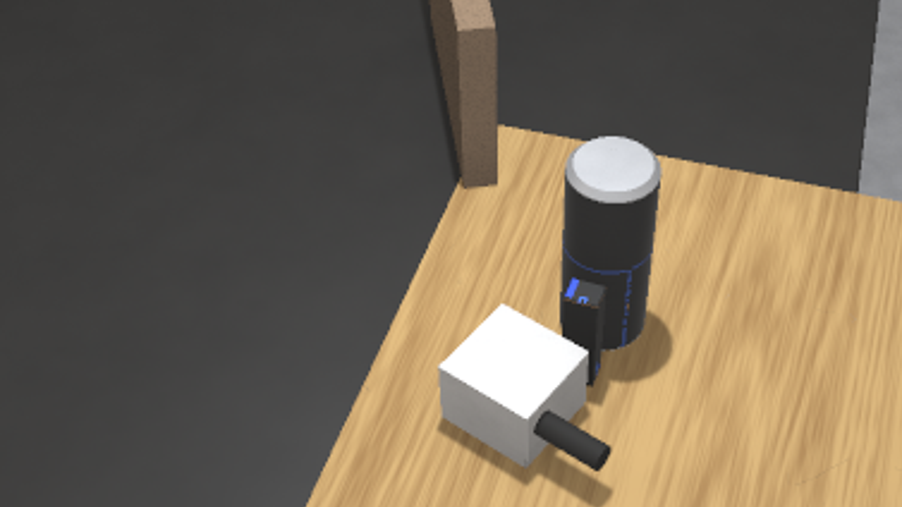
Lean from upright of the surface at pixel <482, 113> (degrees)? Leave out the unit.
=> 0
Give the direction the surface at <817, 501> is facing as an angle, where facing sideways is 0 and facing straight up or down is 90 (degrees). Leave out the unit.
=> 90
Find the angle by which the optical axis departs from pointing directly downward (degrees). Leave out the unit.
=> 44
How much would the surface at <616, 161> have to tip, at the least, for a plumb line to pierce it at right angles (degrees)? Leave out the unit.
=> 0
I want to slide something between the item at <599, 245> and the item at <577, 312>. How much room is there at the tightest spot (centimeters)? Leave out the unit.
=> 0.9
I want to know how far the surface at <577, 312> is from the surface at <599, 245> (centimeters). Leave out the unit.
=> 4.0
